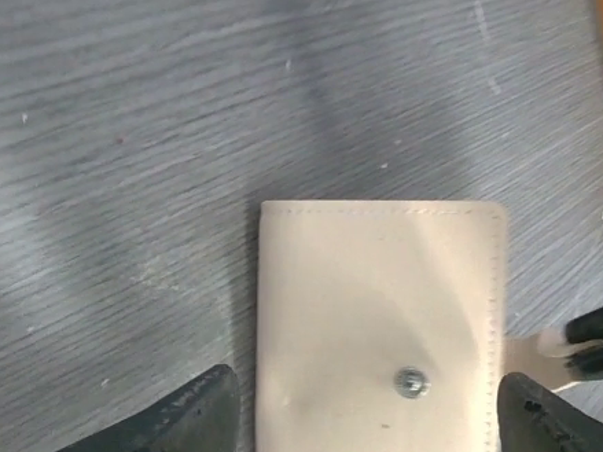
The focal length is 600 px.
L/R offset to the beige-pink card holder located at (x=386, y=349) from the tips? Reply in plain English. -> The lateral move that lines the hand up with the beige-pink card holder located at (x=386, y=349) is 0.006 m to the right.
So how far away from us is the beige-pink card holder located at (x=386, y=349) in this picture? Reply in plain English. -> Looking through the camera, the beige-pink card holder located at (x=386, y=349) is about 0.172 m away.
